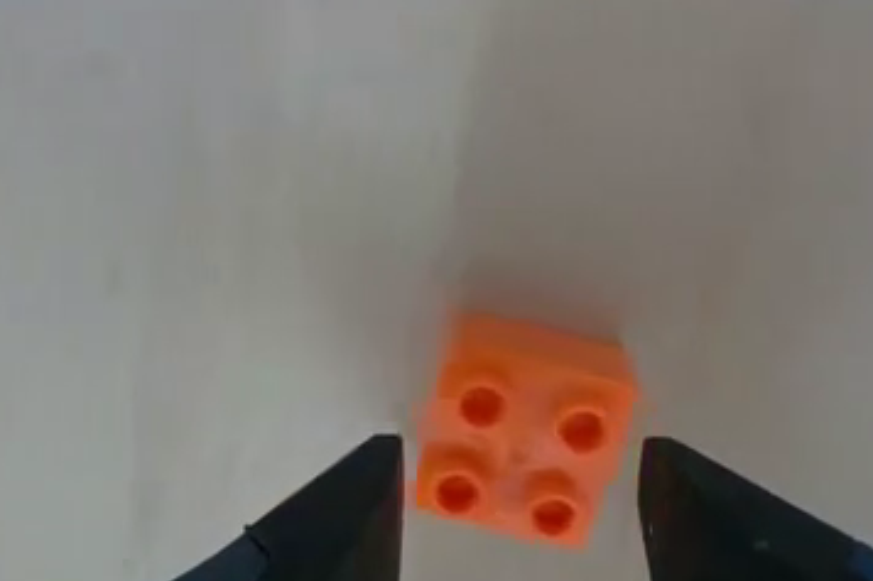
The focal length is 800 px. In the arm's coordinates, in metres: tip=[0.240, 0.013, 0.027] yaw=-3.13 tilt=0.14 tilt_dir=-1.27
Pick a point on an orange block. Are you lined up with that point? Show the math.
Orange block: pixel (528, 432)
Going straight down, the gripper lands at: (510, 434)
Gap right in the picture ~ 0.003 m
Gap up in the picture ~ 0.000 m
Picture right, in the arm's axes = (cos(yaw), sin(yaw)) = (cos(-3.13), sin(-3.13)) = (-1.000, -0.012)
Picture up, in the arm's axes = (-sin(yaw), cos(yaw)) = (0.012, -1.000)
Move = gap right * picture right + gap up * picture up = 0.003 * (-1.000, -0.012) + 0.000 * (0.012, -1.000) = (-0.003, 0.000) m
Target = tip + move = (0.240, 0.013) + (-0.003, 0.000) = (0.237, 0.013) m
Distance to move = sqrt((-0.003)**2 + 0.000**2) = 0.003 m
Lined up (within 0.02 m)? 0.003 < 0.02, so yes
